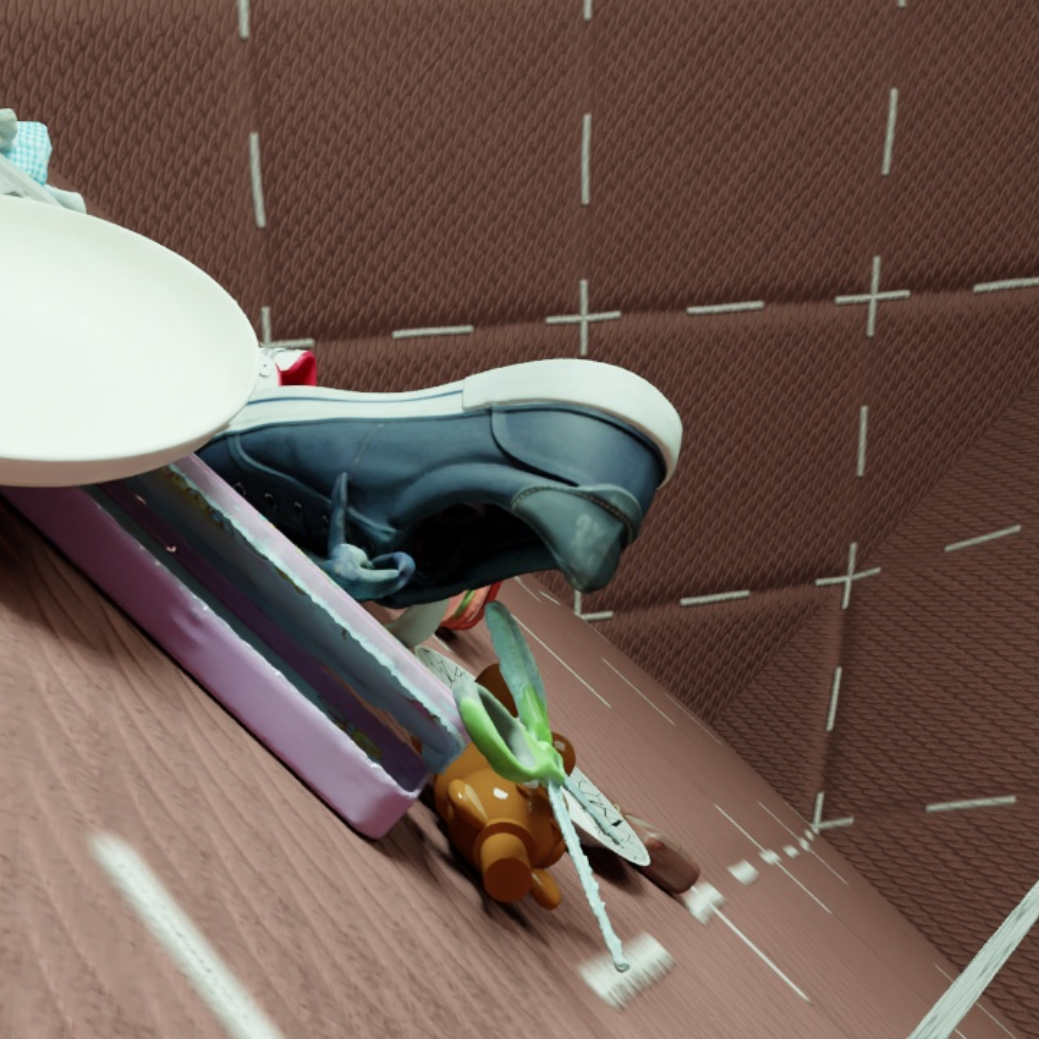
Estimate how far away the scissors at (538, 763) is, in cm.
52.9
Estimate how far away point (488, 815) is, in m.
0.54
